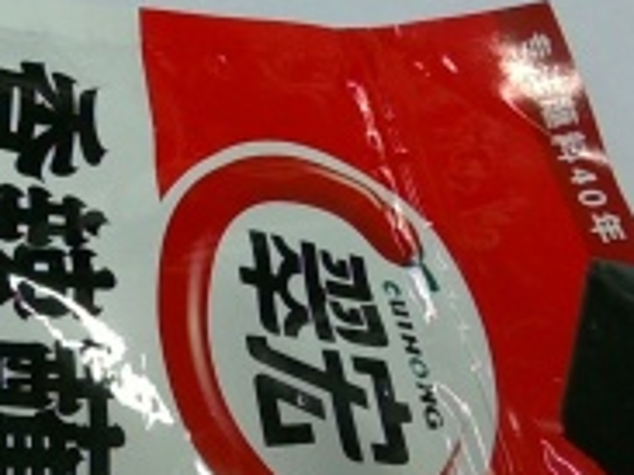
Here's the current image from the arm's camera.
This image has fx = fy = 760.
distance from camera to the surface at (181, 60)?
Options: 16 cm | 8 cm
16 cm
Which is at less depth: the surface at (365, 133) or the surface at (587, 331)?
Options: the surface at (365, 133) | the surface at (587, 331)
the surface at (587, 331)
Is distance camera to the surface at (223, 50) smaller than 20 cm?
Options: No | Yes
Yes
